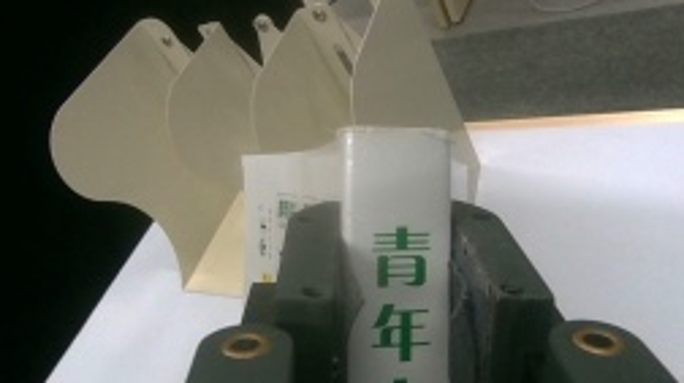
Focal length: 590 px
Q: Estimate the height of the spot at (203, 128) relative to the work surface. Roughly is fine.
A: 0.11 m
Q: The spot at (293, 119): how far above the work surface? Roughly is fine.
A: 0.11 m
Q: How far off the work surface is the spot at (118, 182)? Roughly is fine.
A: 0.10 m
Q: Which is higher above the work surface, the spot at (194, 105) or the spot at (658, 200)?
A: the spot at (194, 105)
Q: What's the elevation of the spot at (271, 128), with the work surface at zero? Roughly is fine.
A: 0.12 m
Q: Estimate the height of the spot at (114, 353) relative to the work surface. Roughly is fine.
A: 0.00 m
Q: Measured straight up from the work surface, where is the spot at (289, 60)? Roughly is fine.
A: 0.14 m
